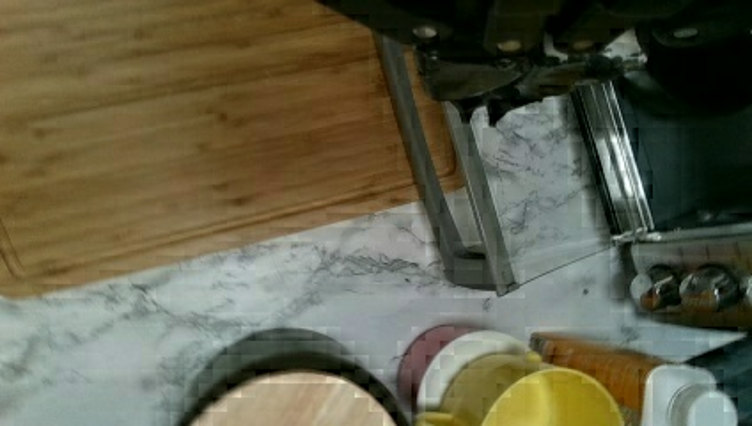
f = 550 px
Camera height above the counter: 48.8 centimeters
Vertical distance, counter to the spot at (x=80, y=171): 1.6 centimeters
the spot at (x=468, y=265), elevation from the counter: 5.7 centimeters
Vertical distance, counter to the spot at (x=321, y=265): 0.0 centimeters
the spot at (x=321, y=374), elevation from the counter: 15.6 centimeters
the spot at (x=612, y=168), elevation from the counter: 3.5 centimeters
